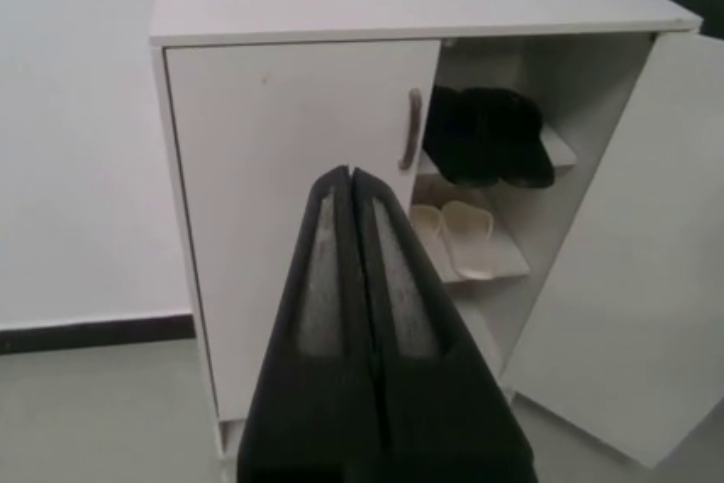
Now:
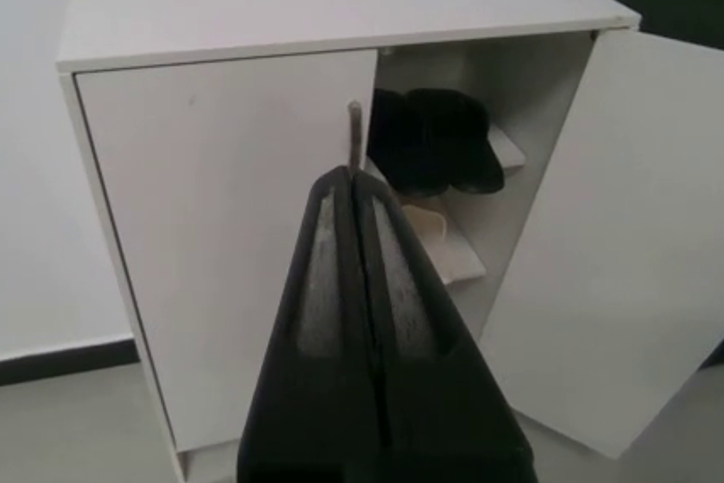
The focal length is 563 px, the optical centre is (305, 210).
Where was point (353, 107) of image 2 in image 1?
[413, 95]
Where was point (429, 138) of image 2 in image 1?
[482, 133]
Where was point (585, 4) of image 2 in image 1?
[646, 6]
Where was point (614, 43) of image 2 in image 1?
[673, 45]
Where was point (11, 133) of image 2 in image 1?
[88, 109]
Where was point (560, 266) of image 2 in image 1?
[606, 267]
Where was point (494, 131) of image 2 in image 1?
[546, 130]
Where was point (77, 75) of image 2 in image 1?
[166, 49]
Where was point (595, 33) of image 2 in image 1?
[655, 34]
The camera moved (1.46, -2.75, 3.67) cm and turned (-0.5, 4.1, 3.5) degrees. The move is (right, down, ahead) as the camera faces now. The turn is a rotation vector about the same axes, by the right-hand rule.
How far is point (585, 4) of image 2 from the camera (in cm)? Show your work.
In image 1: (646, 6)
Lens distortion: small
Without the rotation = (646, 6) rotated by (0.5, -4.1, -3.5) degrees = (582, -10)
Disparity in y = -10 - 4 = -14 px
Pixels from centre = -10 - 210 = -220 px
Depth = (focal length * move down - pixels from centre * move ahead) / disparity = (563 * (-2.75) - (-220) * 3.67) / (-14) = (-1548.25 - (-807.4)) / (-14) = -740.85 / (-14) = 52.9 cm
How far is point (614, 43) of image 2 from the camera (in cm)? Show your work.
In image 1: (673, 45)
Lens distortion: small
Without the rotation = (673, 45) rotated by (0.5, -4.1, -3.5) degrees = (609, 27)
Disparity in y = 27 - 43 = -16 px
Pixels from centre = 27 - 210 = -183 px
Depth = (focal length * move down - pixels from centre * move ahead) / disparity = (563 * (-2.75) - (-183) * 3.67) / (-16) = (-1548.25 - (-671.61)) / (-16) = -876.64 / (-16) = 54.8 cm
